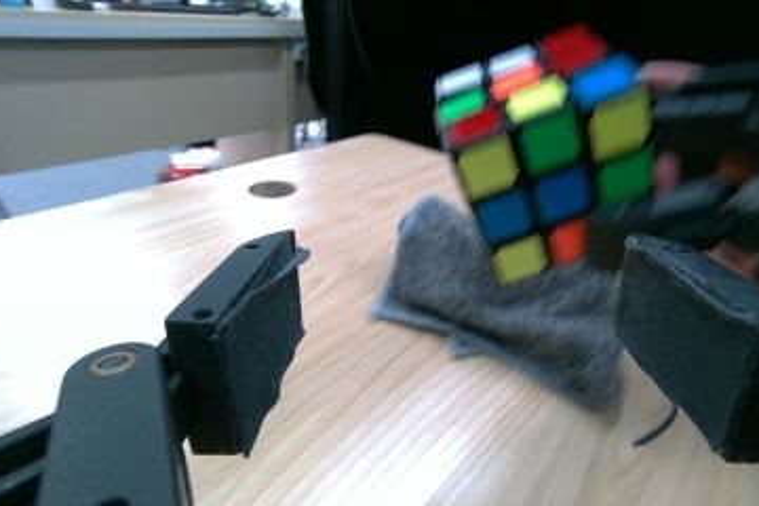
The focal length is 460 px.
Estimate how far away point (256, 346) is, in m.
0.079
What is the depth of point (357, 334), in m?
0.286
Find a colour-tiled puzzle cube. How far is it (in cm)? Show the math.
Pixel: (545, 110)
Edges: (463, 185), (650, 113)
Apparent size = sqrt((650 - 463)**2 + (185 - 113)**2) = 200 px
Physical size ~ 5.5 cm
Distance = focal length * physical size / apparent size = 460 * 5.5 / 200 = 12.7 cm
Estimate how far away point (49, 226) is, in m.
0.370
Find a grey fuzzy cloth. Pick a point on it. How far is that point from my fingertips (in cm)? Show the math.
Where the fingertips would meet: pixel (453, 261), depth ~ 11.2 cm
Grey fuzzy cloth: pixel (536, 321), depth ~ 28.0 cm
Ahead = object depth - fingertip depth = 28.0 - 11.2 = 16.8 cm
Right of the fingertips ~ 6.6 cm
Down from the fingertips ~ 4.0 cm
Straight-line distance = sqrt(ahead**2 + right**2 + down**2) = sqrt(16.8**2 + 6.6**2 + 4.0**2) = 18.5 cm
